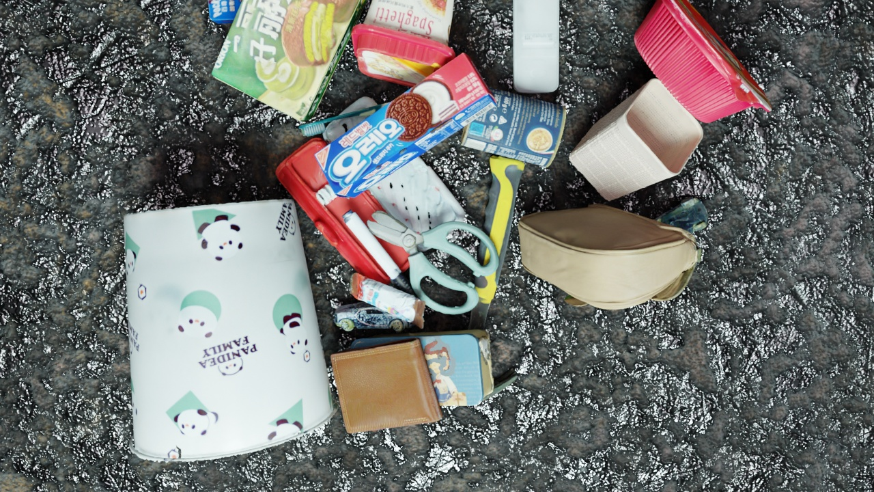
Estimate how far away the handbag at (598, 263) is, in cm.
71.8
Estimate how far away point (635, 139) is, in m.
0.69
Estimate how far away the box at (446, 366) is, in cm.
77.8
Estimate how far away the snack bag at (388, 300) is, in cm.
76.2
